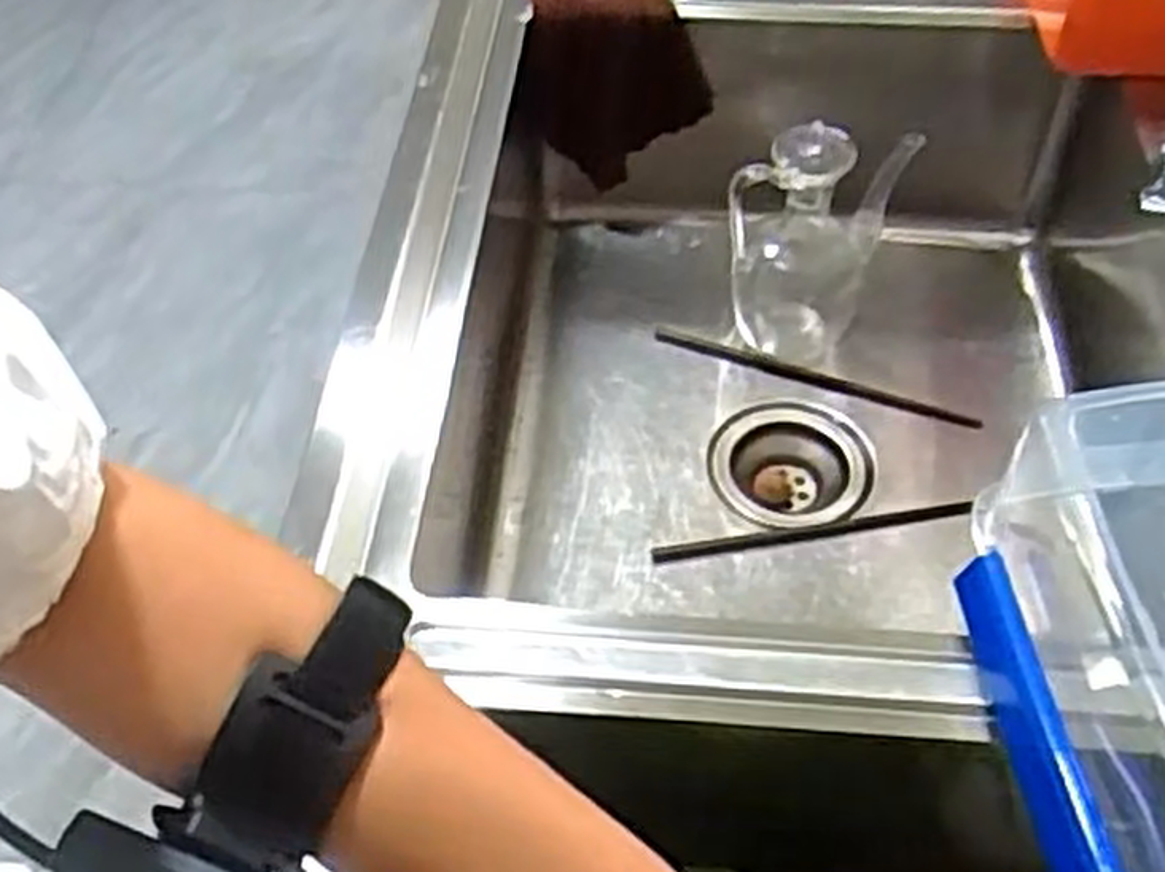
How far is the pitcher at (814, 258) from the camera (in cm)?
87.5
